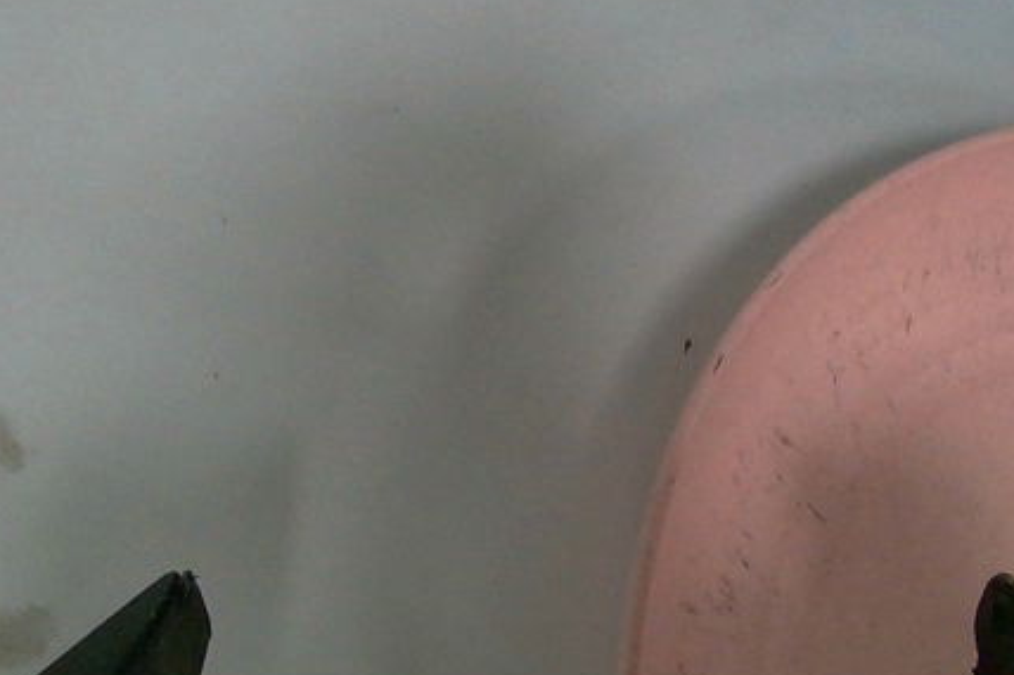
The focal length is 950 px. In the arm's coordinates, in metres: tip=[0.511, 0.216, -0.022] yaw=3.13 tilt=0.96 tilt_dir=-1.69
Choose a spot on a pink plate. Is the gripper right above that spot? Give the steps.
Pink plate: at (984, 380)
Where the gripper would land: (480, 661)
Error right in the picture: about 0.094 m
Error up in the picture: about 0.054 m
Picture right, in the arm's axes = (cos(yaw), sin(yaw)) = (cos(3.13), sin(3.13)) = (-1.000, 0.012)
Picture up, in the arm's axes = (-sin(yaw), cos(yaw)) = (-0.012, -1.000)
Move = error right * picture right + error up * picture up = 0.094 * (-1.000, 0.012) + 0.054 * (-0.012, -1.000) = (-0.095, -0.053) m
Target = tip + move = (0.511, 0.216) + (-0.095, -0.053) = (0.416, 0.163) m
Length of the move = sqrt((-0.095)^2 + (-0.053)^2) = 0.109 m
Lined up (within 0.02 m)? 0.109 >= 0.02, so no
